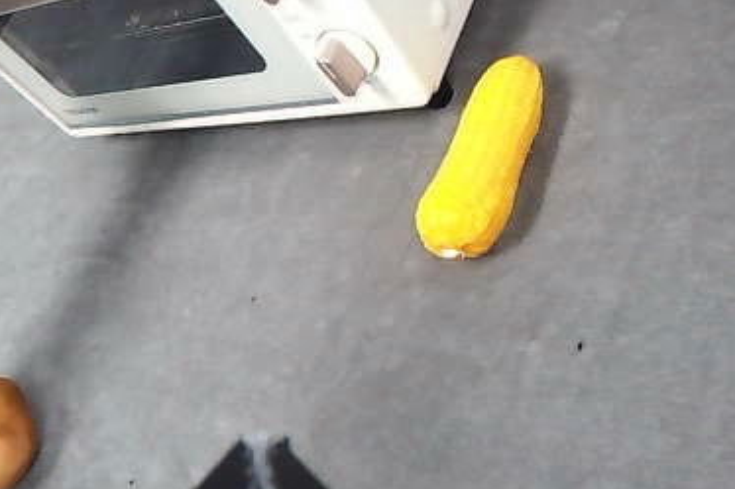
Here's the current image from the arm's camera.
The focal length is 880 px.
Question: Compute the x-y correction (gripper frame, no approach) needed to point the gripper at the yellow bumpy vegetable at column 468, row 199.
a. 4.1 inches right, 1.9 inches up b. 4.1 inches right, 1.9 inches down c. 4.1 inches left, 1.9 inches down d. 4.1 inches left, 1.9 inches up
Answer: b. 4.1 inches right, 1.9 inches down

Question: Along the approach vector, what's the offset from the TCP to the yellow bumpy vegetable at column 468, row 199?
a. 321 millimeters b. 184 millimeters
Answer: a. 321 millimeters

